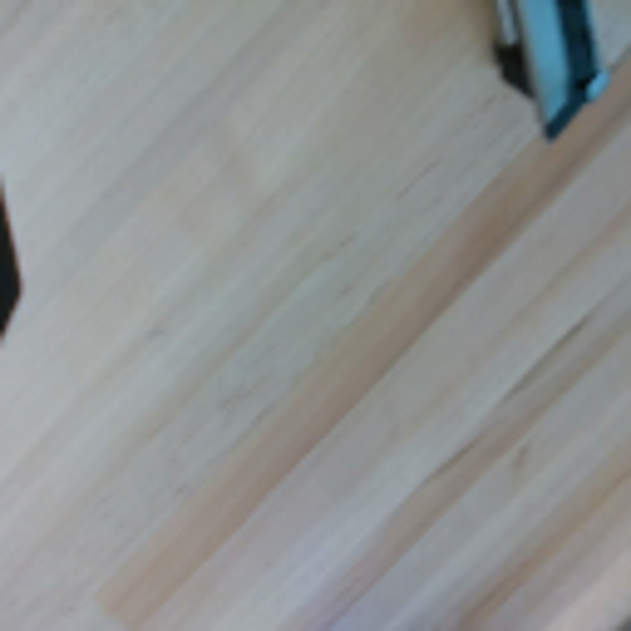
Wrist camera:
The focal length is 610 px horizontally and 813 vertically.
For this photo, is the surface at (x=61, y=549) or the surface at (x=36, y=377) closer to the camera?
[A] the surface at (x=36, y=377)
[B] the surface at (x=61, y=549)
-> [A]
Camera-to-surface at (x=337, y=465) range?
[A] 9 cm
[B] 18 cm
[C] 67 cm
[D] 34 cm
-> [D]
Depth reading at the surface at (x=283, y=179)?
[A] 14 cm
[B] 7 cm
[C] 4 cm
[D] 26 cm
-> [D]
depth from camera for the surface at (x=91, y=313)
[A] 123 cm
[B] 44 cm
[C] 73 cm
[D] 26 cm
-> [D]
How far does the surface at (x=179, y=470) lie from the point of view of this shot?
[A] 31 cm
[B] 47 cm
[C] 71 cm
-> [A]
